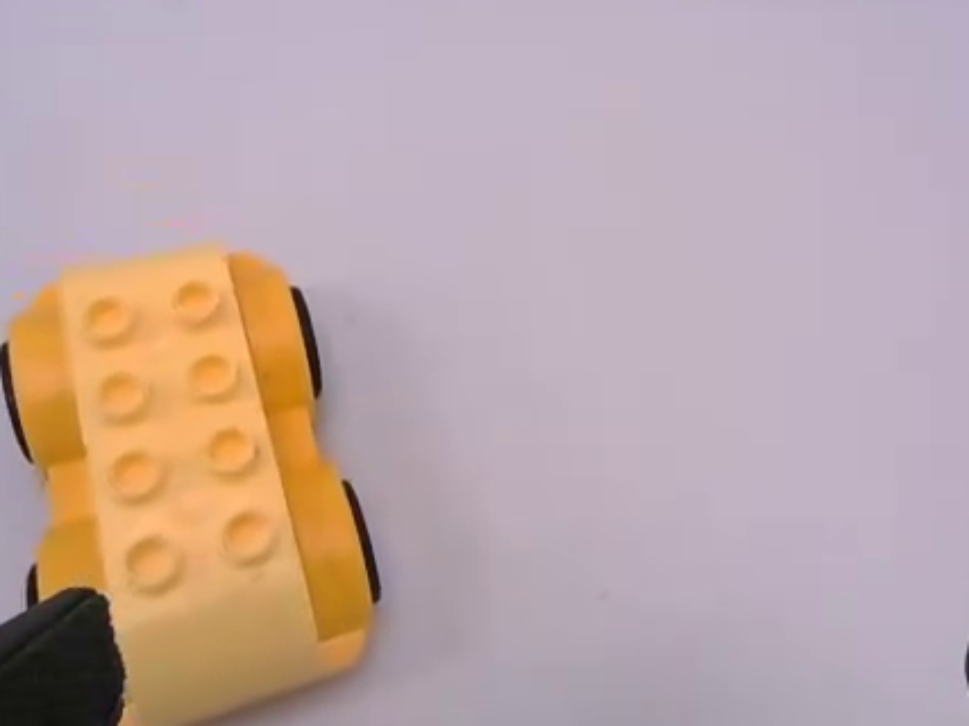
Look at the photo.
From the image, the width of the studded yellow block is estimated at 2.0 in.
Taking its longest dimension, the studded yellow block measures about 3.4 in.
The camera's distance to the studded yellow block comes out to 6.5 in.
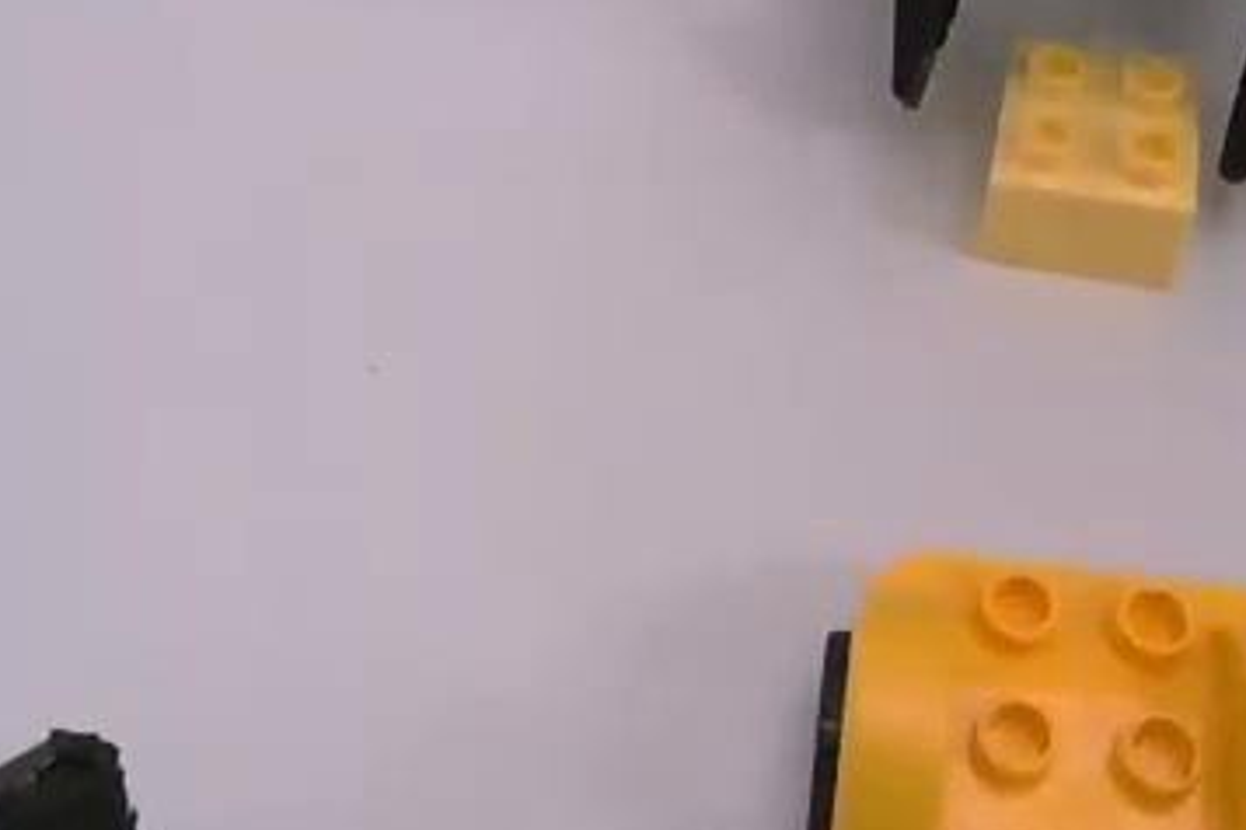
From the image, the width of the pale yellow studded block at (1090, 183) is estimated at 1.2 in.
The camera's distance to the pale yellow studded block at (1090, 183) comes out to 8.4 in.
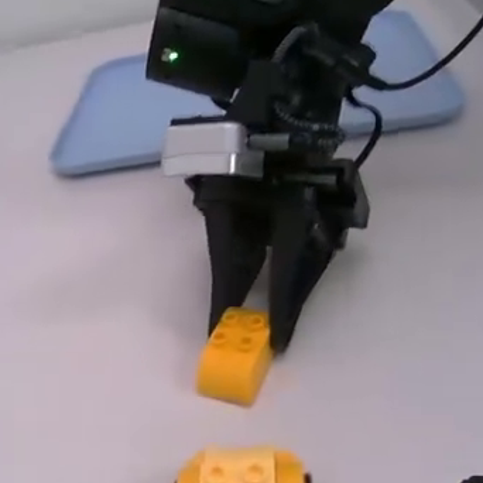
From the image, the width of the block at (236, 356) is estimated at 1.4 in.
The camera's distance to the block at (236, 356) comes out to 11.7 in.
